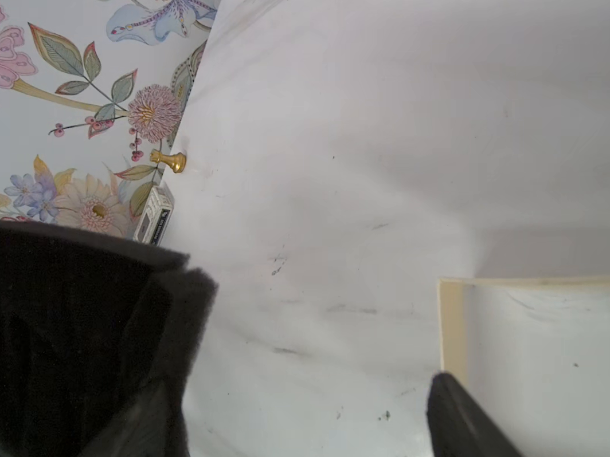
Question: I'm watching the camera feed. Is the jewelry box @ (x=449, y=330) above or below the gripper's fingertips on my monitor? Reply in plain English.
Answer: The jewelry box @ (x=449, y=330) appears above the gripper's fingertips in the 2D image.

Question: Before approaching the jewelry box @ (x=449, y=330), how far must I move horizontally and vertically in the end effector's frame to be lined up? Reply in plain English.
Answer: To line the gripper up with the jewelry box @ (x=449, y=330) in its own frame, it should move 8.4 centimeters right and 6.7 centimeters down.

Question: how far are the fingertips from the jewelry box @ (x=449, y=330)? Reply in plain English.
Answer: From the fingertips, the distance to the jewelry box @ (x=449, y=330) comes to 14.1 centimeters.

